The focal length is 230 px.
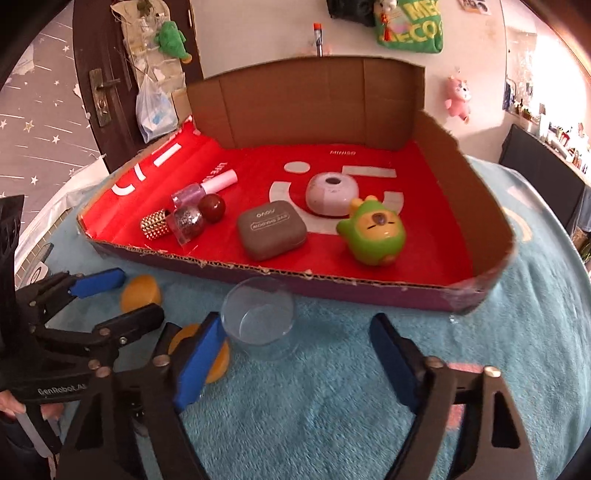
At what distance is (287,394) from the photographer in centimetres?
10.4

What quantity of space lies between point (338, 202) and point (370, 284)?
9.7cm

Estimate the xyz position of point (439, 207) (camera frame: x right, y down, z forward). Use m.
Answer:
(0.120, -0.041, 0.158)

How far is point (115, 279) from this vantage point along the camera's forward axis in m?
0.156

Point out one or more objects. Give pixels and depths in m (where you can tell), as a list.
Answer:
- teal cloth (369, 425): 0.086 m
- clear cup (260, 317)

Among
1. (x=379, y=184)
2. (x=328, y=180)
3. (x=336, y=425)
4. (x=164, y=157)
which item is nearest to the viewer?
(x=336, y=425)

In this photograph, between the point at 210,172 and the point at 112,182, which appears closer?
the point at 112,182

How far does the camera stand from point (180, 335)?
0.113 meters

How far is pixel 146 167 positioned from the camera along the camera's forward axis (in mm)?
243

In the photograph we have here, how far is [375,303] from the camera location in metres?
0.129

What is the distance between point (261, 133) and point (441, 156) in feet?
0.849

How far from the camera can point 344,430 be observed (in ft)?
0.284

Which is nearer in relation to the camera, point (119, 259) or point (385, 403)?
point (385, 403)

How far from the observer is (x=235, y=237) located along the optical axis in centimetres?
18.4

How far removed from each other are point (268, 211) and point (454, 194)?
147mm

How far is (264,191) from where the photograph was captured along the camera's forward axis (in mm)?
229

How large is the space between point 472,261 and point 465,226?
0.027 metres

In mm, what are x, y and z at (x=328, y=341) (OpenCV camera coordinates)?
(18, 49, 122)
